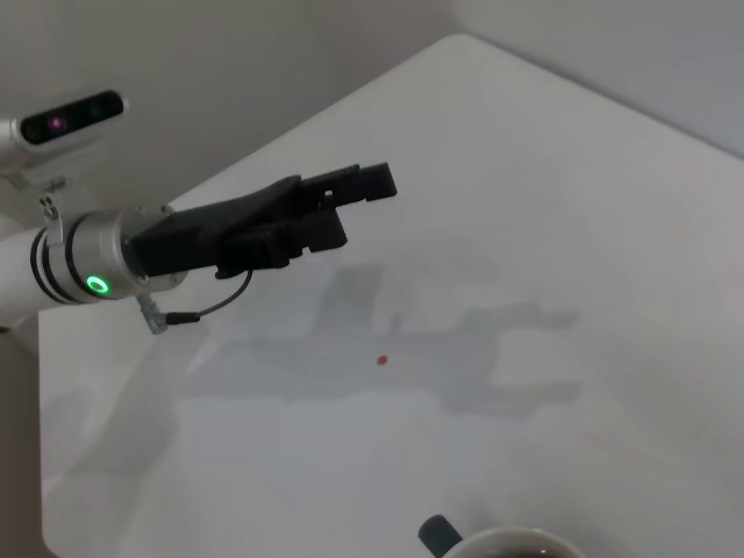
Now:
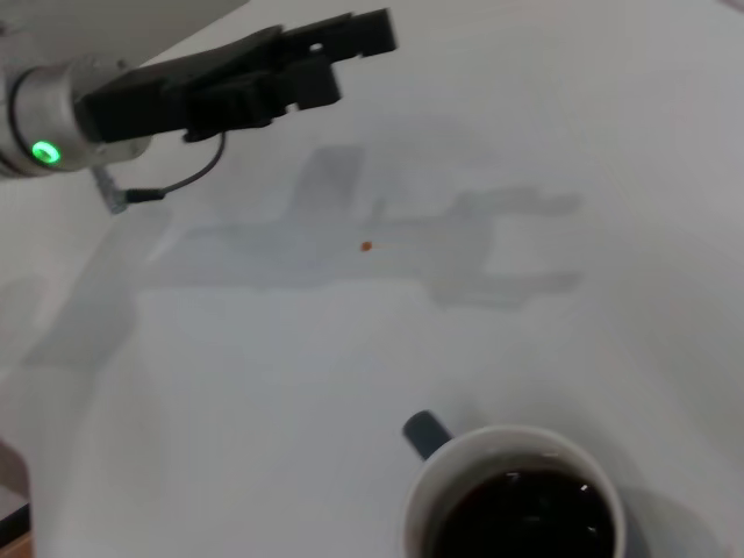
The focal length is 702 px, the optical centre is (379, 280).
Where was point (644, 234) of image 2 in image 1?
[636, 346]
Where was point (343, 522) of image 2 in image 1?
out of view
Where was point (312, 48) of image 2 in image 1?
[326, 193]
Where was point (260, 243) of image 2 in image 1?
[287, 357]
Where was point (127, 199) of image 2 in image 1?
[167, 321]
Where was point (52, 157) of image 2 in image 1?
[104, 288]
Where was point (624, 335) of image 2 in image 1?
[619, 443]
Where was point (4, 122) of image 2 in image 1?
[62, 259]
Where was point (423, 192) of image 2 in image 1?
[435, 308]
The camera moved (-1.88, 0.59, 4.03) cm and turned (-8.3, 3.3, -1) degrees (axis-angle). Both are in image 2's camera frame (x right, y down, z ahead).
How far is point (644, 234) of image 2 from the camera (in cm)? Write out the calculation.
Same point in image 1: (636, 346)
Lens distortion: small
With the camera's turn undone = (636, 346) rotated by (8.3, -3.3, 1) degrees = (590, 248)
Parallax in x = 590 - 644 = -54 px
Pixels from centre = 590 - 379 = 211 px
Depth = (focal length * move right - pixels from centre * move ahead) / parallax = (702 * (-1.88) - 211 * 4.03) / (-54) = (-1319.76 - 850.33) / (-54) = -2170.09 / (-54) = 40.2 cm
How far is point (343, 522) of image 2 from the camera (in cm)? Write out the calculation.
Same point in image 1: out of view, so can't triangulate
Estimated depth: about 36.0 cm
